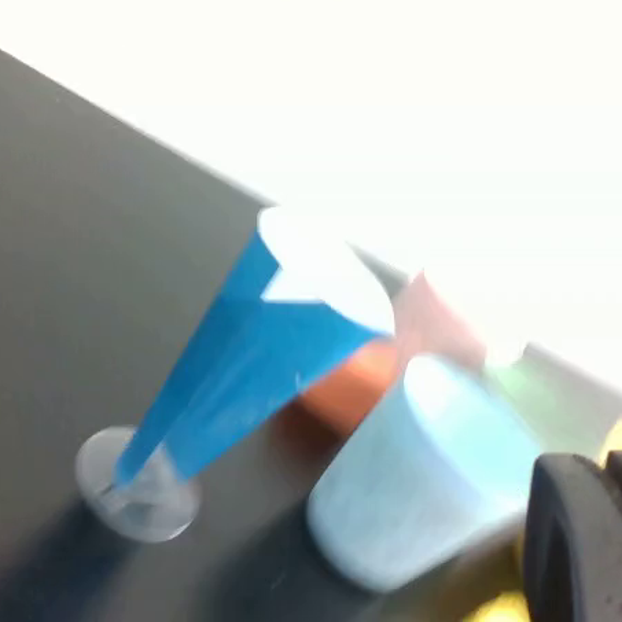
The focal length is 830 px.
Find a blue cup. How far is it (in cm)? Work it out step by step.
Location: (420, 471)
Edges: (356, 433), (484, 537)
Size in the image = sqrt((484 - 356)^2 + (537 - 433)^2) = 165 px
Real size ≈ 7.0 cm
Distance = focal length * real size / size in the image = 830 * 7.0 / 165 = 35.2 cm
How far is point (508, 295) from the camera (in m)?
0.78
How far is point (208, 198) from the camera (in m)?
0.59
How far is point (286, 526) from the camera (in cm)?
37.4
